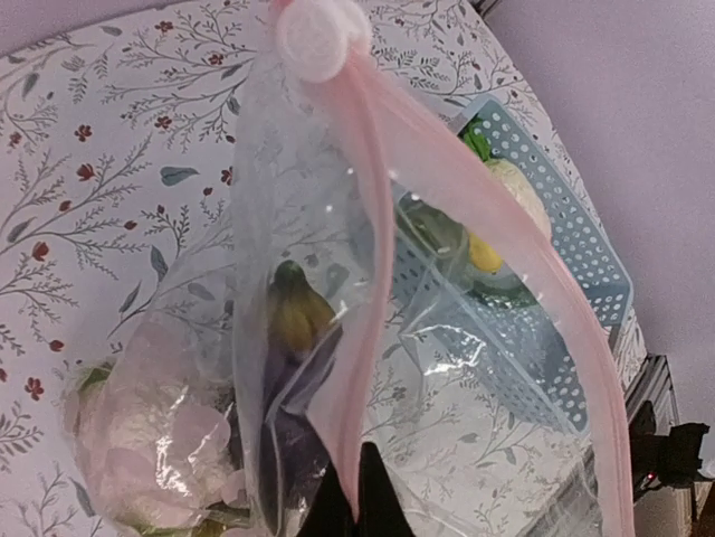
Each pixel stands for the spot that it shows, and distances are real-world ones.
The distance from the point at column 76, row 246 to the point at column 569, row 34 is 715 mm.
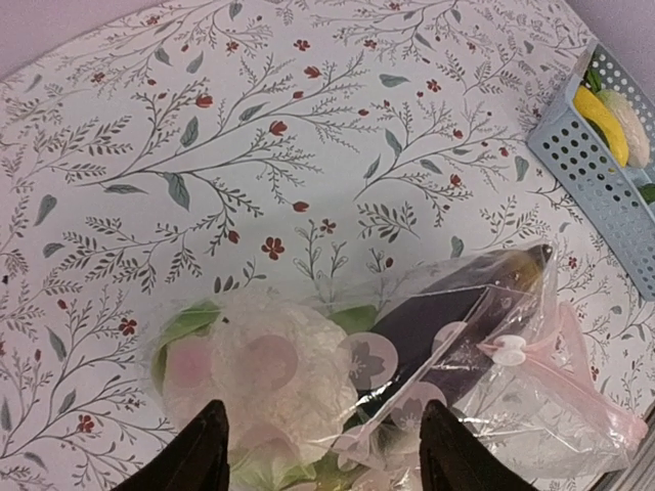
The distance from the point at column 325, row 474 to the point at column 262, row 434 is 38 mm.
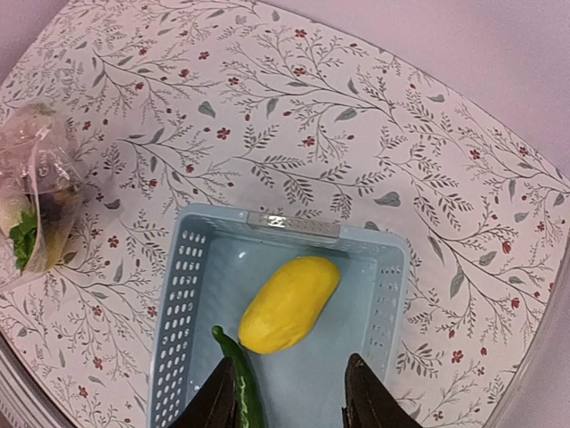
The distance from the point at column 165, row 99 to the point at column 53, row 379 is 453 mm.
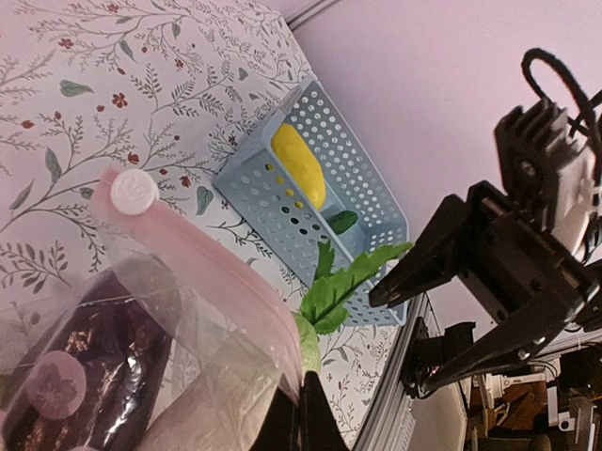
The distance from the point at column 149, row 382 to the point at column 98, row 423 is 51 mm.
